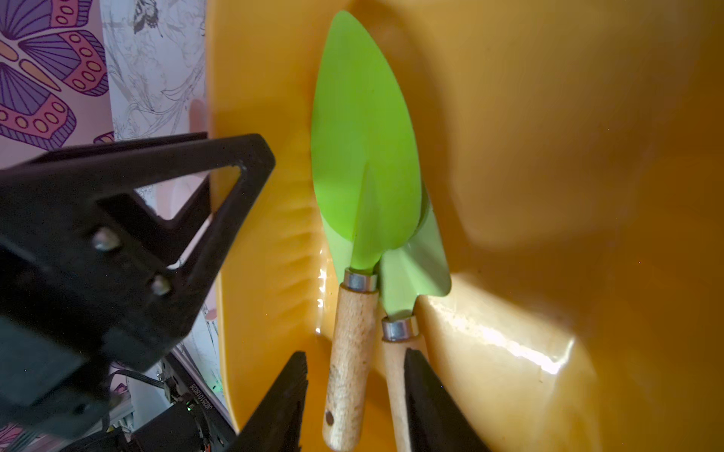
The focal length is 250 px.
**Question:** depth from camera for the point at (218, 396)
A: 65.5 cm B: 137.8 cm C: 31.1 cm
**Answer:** C: 31.1 cm

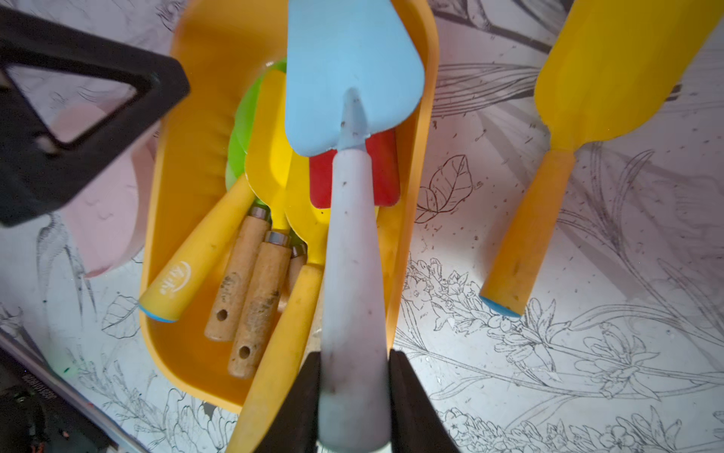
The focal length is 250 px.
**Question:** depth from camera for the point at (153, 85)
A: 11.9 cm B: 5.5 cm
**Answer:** A: 11.9 cm

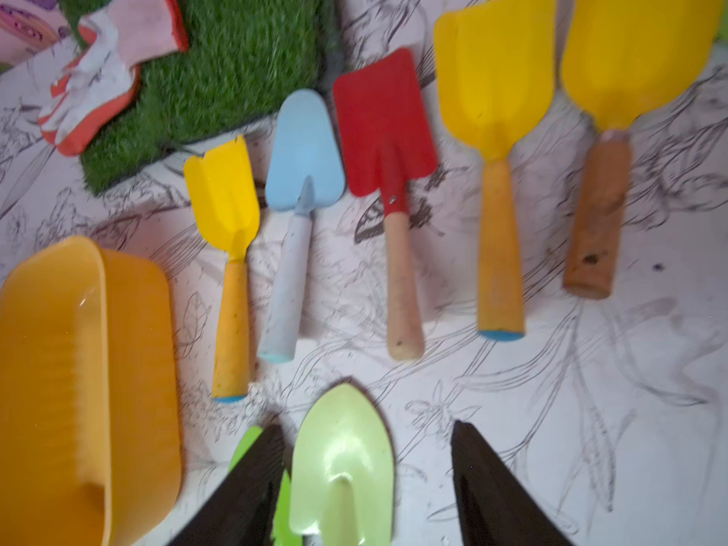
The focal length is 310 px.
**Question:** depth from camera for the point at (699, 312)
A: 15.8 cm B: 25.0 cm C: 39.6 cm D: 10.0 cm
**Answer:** A: 15.8 cm

